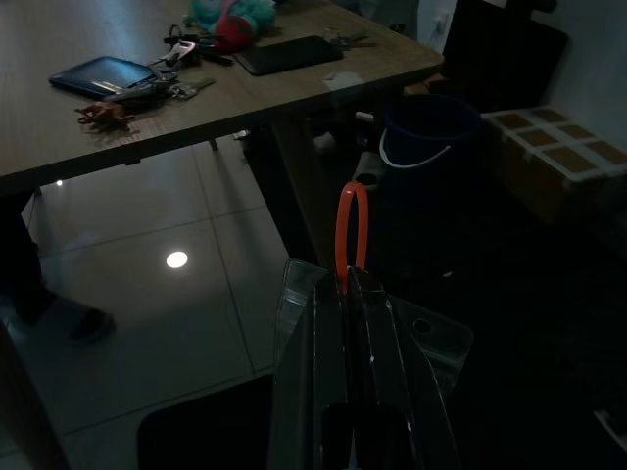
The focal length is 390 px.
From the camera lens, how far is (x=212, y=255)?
118.4cm

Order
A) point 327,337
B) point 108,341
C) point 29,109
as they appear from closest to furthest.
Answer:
point 327,337 < point 29,109 < point 108,341

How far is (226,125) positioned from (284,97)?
0.199 feet

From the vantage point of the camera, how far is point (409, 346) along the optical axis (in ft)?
0.254

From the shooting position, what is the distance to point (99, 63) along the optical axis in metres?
0.391

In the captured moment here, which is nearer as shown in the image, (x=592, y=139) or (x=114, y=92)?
(x=114, y=92)

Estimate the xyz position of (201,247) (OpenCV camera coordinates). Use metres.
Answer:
(-0.343, 0.038, 1.208)

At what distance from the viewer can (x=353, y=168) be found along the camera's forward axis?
4.841ft

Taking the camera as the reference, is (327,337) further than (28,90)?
No

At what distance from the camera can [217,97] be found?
345 millimetres

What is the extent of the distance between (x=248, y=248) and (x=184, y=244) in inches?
7.85

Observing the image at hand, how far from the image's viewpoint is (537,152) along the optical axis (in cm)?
104.5

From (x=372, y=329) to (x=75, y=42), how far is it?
0.536 meters

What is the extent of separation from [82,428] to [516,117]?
4.587 ft

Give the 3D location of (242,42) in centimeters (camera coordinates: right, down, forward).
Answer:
(-7.7, -20.9, 42.5)

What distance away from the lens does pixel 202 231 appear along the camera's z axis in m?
1.253

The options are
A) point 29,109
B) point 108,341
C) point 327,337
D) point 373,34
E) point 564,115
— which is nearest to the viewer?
point 327,337

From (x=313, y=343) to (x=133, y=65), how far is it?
40.5 centimetres

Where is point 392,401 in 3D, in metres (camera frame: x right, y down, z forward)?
(0.013, 0.028, 0.066)

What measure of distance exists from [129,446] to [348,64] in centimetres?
85.2

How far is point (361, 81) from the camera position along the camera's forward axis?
1.213 ft

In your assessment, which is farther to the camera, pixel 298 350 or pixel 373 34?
pixel 373 34

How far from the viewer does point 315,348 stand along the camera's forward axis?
0.251ft
